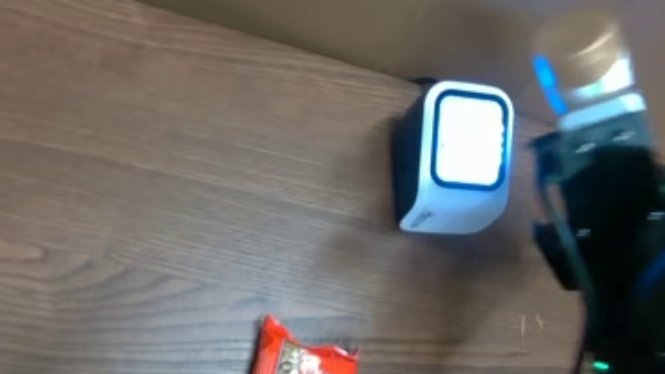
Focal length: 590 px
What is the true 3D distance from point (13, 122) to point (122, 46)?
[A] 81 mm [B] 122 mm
[B]
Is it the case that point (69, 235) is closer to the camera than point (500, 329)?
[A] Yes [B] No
[A]
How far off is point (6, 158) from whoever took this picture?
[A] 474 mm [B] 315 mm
[A]
